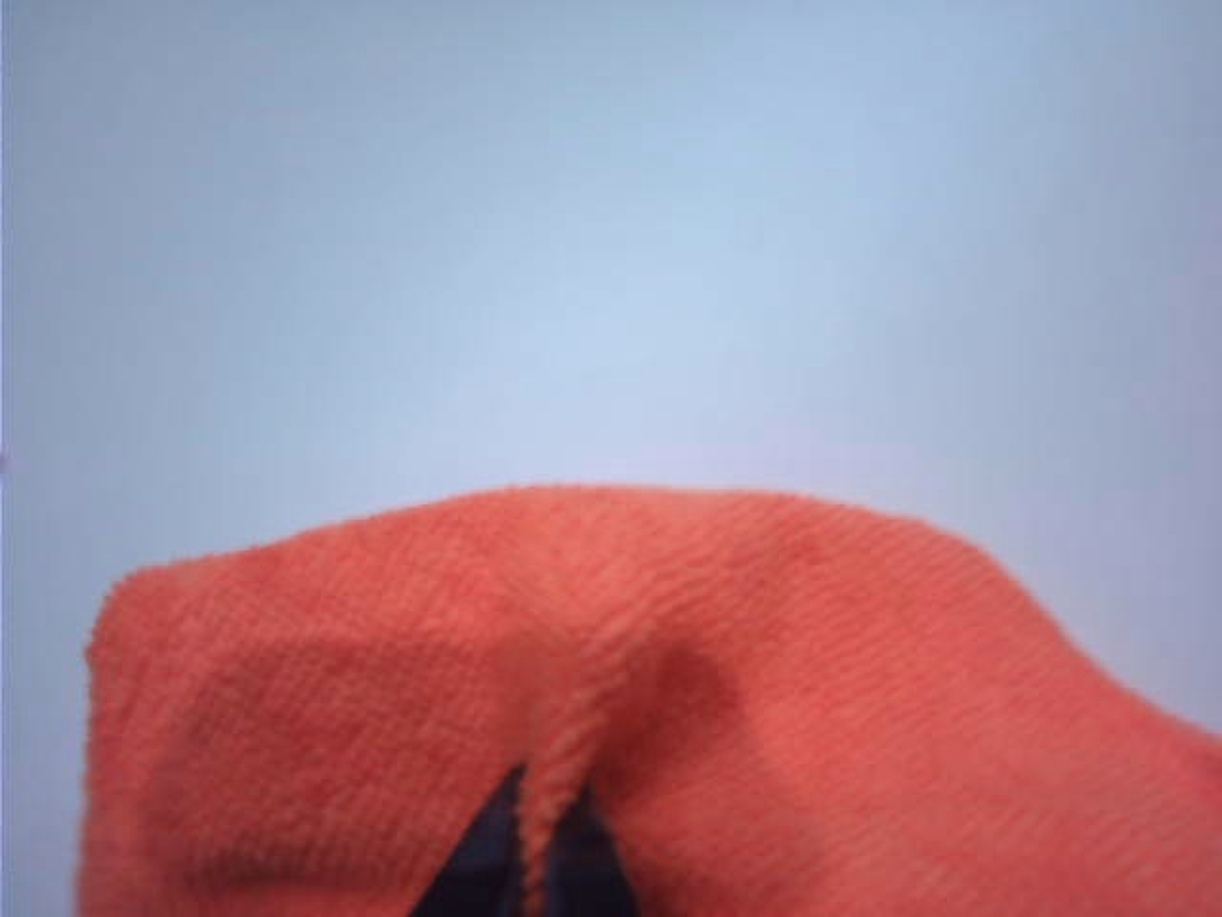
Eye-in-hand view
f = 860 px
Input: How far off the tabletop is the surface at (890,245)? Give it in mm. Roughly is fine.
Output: about 0 millimeters
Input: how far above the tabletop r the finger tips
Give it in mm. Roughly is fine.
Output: about 66 millimeters
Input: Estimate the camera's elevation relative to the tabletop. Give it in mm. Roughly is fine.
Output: about 166 millimeters
